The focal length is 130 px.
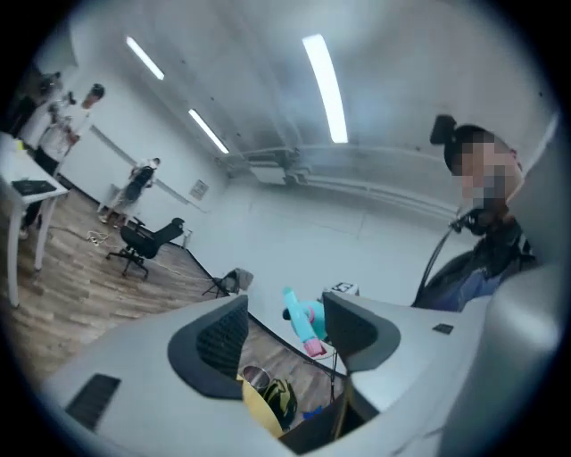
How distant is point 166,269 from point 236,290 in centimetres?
164.7

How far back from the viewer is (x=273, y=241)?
3053mm

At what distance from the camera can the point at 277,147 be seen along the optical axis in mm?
2545

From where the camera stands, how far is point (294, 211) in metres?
3.207

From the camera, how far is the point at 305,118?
2.193 metres

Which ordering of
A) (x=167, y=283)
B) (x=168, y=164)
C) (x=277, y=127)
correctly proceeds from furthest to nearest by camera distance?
(x=168, y=164) → (x=277, y=127) → (x=167, y=283)

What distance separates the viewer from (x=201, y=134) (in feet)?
10.770

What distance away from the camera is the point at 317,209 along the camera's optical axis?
2.982 m

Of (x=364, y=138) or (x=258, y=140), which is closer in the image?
(x=364, y=138)

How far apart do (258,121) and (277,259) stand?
10.387 ft

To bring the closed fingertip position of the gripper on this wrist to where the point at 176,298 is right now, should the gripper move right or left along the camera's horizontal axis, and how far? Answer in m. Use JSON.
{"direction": "left", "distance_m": 1.779}

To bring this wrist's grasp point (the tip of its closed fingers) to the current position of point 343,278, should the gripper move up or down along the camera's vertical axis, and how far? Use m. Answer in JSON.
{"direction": "down", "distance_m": 0.867}

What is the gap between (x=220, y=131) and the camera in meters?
3.176

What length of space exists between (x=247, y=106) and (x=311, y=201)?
262.5 centimetres

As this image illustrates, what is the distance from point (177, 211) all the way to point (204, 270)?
2.166 metres

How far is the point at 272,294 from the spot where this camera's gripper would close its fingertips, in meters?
2.753

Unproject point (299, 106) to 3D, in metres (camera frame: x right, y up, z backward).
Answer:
(0.240, 2.208, -2.020)

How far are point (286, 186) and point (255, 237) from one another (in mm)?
1662

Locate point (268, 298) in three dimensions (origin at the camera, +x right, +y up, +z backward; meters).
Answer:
(-0.347, -1.467, -2.491)

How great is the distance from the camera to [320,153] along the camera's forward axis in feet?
9.188

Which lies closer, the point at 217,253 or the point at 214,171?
the point at 217,253

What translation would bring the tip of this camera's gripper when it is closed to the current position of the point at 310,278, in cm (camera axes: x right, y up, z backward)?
(44.7, -94.0, -226.6)

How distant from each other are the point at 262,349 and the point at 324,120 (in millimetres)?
4010

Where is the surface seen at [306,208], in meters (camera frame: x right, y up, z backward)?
(0.469, 0.397, -3.108)

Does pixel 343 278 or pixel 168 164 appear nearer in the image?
pixel 343 278

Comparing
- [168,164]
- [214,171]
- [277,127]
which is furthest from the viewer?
[214,171]

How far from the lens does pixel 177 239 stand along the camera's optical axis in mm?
3984
